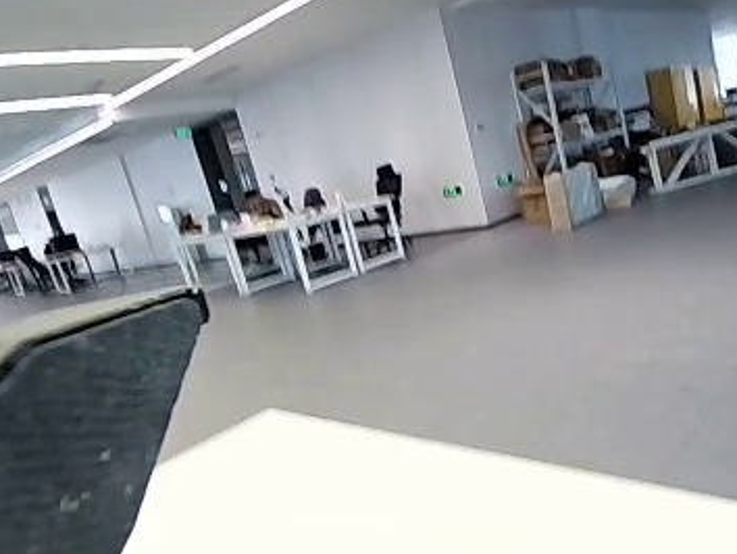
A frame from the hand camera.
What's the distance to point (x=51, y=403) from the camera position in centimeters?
7.2 centimeters
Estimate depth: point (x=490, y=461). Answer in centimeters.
65.2 centimeters
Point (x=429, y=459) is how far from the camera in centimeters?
70.1 centimeters
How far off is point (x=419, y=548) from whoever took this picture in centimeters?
55.3 centimeters
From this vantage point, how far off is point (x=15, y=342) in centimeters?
7.2 centimeters
